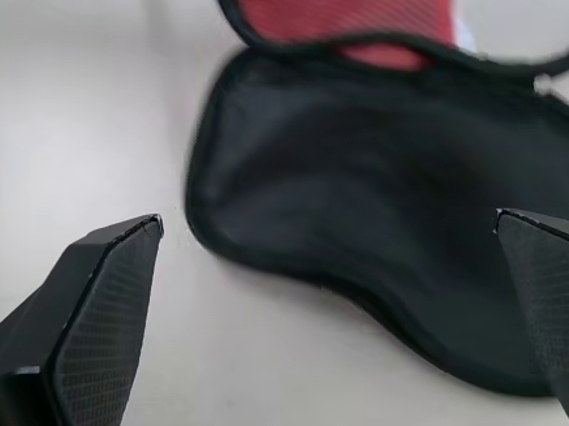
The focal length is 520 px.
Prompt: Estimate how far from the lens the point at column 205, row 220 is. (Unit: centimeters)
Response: Depth: 27.2 centimeters.

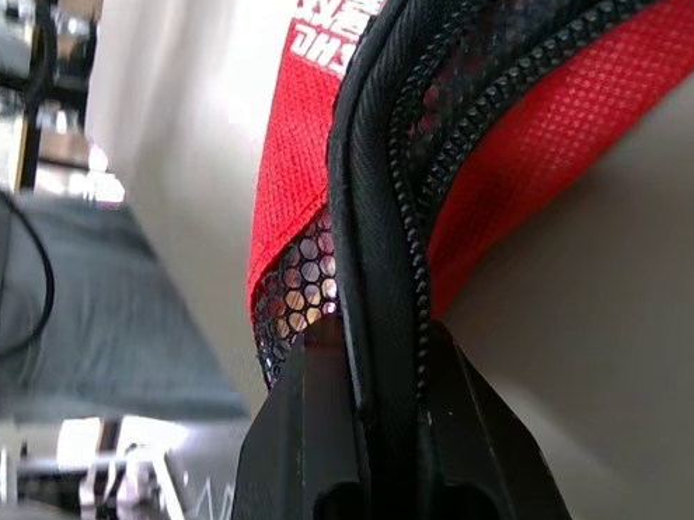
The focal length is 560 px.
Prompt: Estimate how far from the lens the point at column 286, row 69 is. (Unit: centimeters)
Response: Depth: 14.6 centimeters.

